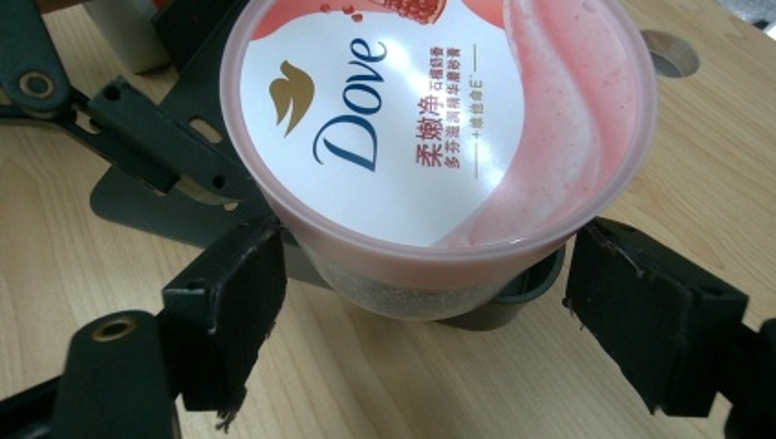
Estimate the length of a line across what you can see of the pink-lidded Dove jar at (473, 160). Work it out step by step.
Physical size: about 7.1 cm
Opposite edges: (244, 160), (641, 160)
Apparent size = 641 - 244 = 397 px
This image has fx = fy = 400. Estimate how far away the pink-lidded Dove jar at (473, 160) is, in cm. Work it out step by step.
Distance from the camera = focal length * physical size / apparent size = 400 * 7.1 / 397 = 7.2 cm
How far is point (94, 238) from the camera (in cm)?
19.0
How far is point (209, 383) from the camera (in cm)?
6.4
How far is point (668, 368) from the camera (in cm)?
6.6
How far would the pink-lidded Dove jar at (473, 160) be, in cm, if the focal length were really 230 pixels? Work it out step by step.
Distance from the camera = focal length * physical size / apparent size = 230 * 7.1 / 397 = 4.1 cm
